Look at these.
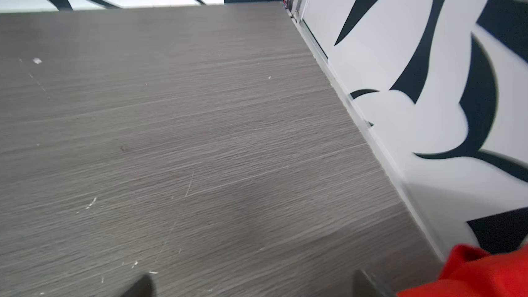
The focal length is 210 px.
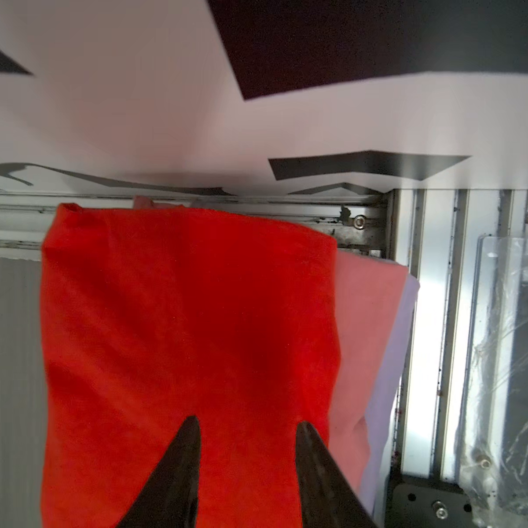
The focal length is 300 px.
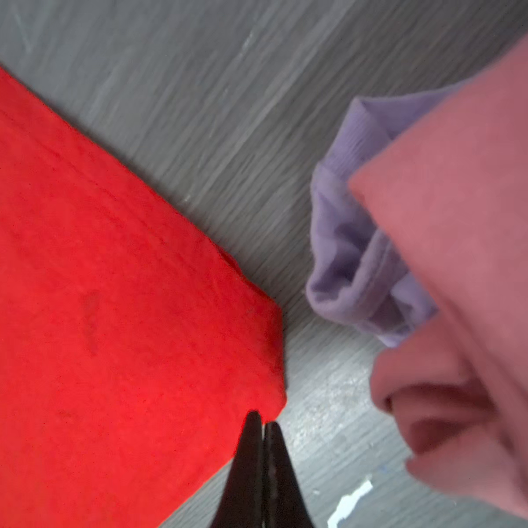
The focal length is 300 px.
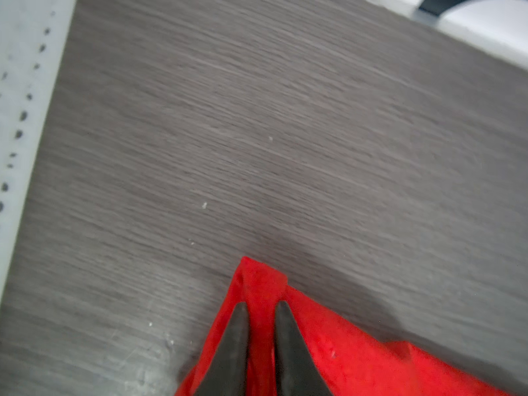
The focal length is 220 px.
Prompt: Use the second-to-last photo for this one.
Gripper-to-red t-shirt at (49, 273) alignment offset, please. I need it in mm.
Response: 103 left, 22 up

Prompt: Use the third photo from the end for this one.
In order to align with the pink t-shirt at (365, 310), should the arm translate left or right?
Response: right

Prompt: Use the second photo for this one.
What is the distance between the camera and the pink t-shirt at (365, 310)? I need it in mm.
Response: 197

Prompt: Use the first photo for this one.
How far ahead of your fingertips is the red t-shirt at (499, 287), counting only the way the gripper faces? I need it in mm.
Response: 13

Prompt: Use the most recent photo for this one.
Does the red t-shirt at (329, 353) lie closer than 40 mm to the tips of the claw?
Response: No

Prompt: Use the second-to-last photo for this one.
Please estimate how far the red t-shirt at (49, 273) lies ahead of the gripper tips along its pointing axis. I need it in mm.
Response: 62

